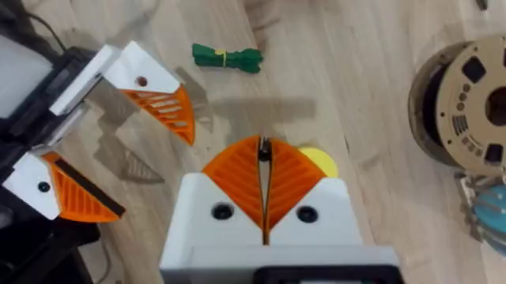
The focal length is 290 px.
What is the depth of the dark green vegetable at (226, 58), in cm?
39.9
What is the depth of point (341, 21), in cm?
43.9
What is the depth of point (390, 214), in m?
0.486
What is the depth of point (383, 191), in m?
0.479
